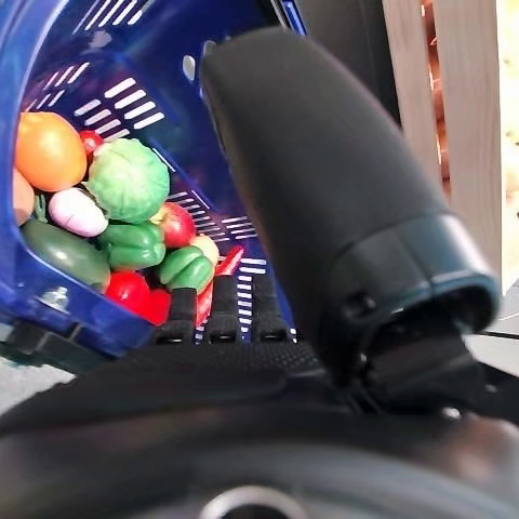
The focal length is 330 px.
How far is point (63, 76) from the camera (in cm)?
33.1
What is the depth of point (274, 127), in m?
0.068
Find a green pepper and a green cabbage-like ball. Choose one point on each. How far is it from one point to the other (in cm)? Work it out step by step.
Green pepper: pixel (133, 248), depth: about 42.3 cm
Green cabbage-like ball: pixel (128, 183), depth: about 37.6 cm
Gap across the image: about 7.5 cm
Depth gap = 42.3 - 37.6 = 4.7 cm
Straight-line distance = sqrt(gap across the image^2 + depth gap^2) = sqrt(7.5^2 + 4.7^2) = 8.9 cm
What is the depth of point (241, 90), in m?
0.074
